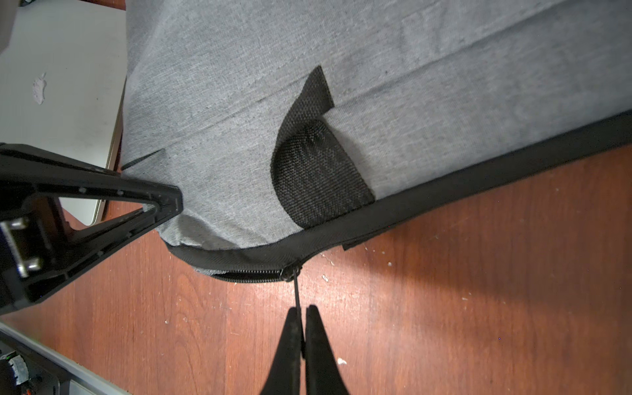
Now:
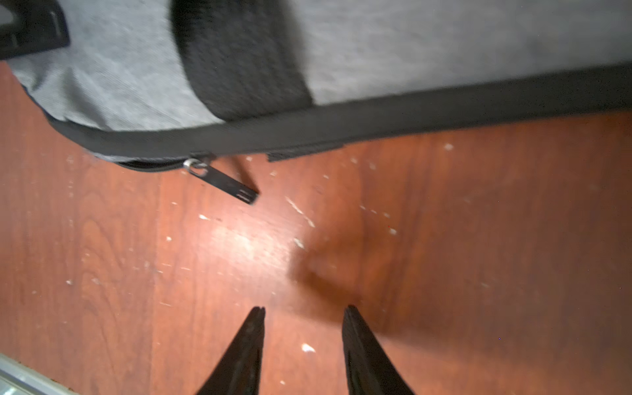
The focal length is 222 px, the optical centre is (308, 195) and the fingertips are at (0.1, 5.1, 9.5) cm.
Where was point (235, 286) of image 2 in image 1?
[283, 315]
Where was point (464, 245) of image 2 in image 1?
[441, 269]
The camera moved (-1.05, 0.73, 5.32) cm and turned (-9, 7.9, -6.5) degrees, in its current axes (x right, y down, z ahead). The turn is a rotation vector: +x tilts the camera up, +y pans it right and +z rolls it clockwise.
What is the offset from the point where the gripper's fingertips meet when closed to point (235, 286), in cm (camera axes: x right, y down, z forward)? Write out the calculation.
Match in image 1: (283, 315)
Lens distortion: small, but non-square pixels can throw off triangulation
Estimated depth ~ 12.4 cm
Right of the camera ~ -4.1 cm
Down from the camera ~ 4.8 cm
From the fingertips = (right, down, depth) - fingertips = (-4.1, 4.8, 12.4) - (0.1, 5.1, 9.5) = (-4.2, -0.3, 2.9) cm
Between the fingers? no
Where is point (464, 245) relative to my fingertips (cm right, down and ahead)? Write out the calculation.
Match in image 1: (441, 269)
Lens distortion: small
Without the rotation = (441, 269) rotated by (9, -7.9, 6.5) degrees = (392, 240)
Parallax in x = 392 - 464 = -72 px
Pixels from centre = 392 - 308 = 84 px
Depth = (focal length * move right - pixels from centre * move ahead) / parallax = (222 * (-1.05) - 84 * 5.32) / (-72) = (-233.1 - 446.88) / (-72) = -679.98 / (-72) = 9.4 cm
Right of the camera = (x - centre x) * depth / focal length = (464 - 308) * 9.4 / 222 = 6.6 cm
Down from the camera = (y - centre y) * depth / focal length = (245 - 195) * 9.4 / 222 = 2.1 cm
From the fingertips = (right, down, depth) - fingertips = (6.6, 2.1, 9.4) - (0.1, 5.1, 9.5) = (6.5, -3.0, -0.1) cm
Between the fingers? no
